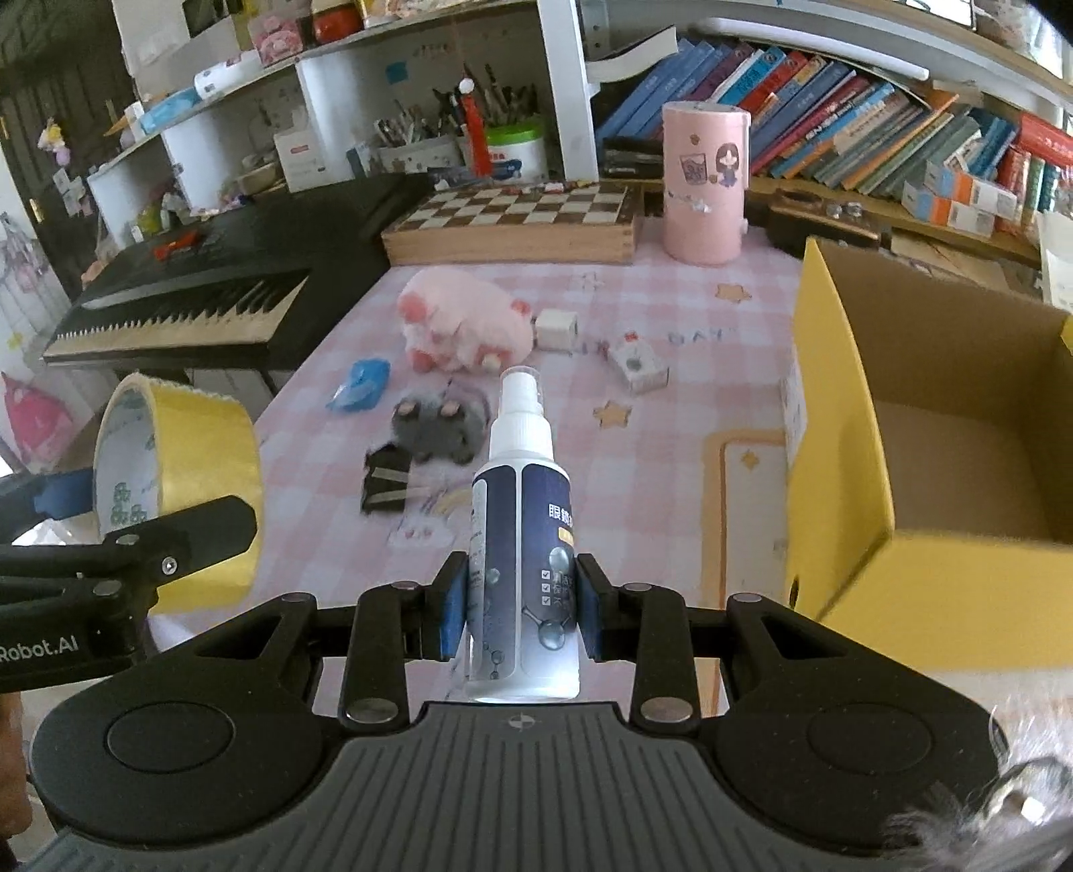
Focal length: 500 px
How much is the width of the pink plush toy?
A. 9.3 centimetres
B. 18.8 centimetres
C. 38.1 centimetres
A
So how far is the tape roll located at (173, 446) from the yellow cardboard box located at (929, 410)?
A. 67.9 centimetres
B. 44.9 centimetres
B
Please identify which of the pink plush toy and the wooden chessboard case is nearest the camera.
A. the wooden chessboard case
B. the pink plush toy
B
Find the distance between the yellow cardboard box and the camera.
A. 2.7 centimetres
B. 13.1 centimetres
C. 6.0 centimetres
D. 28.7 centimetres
D
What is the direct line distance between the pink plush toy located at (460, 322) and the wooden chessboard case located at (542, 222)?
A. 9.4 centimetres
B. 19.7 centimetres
B
